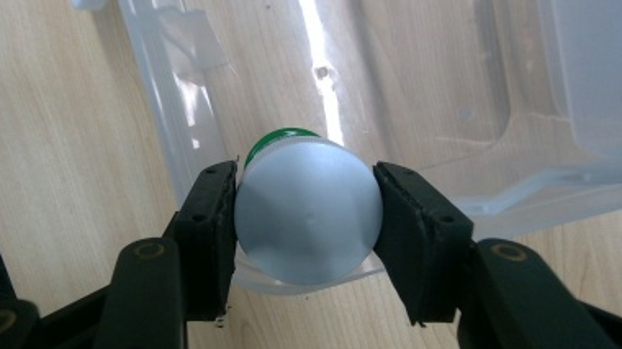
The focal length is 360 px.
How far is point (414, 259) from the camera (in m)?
0.076
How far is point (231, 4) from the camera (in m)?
0.205
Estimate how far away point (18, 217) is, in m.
0.216
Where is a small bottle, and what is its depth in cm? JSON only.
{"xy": [308, 215], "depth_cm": 8.9}
